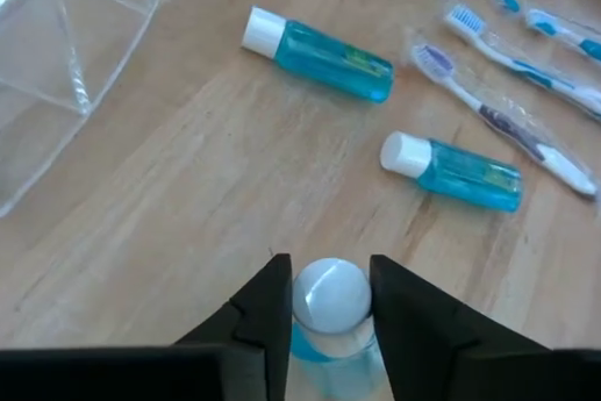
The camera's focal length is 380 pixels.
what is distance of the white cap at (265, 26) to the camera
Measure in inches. about 8.0 in
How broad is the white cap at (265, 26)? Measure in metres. about 0.019 m
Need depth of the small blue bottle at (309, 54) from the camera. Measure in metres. about 0.210 m
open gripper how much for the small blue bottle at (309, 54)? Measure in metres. about 0.025 m
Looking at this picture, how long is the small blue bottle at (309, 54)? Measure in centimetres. about 8.9 cm
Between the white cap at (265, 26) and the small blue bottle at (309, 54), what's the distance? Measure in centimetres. about 2.8 cm
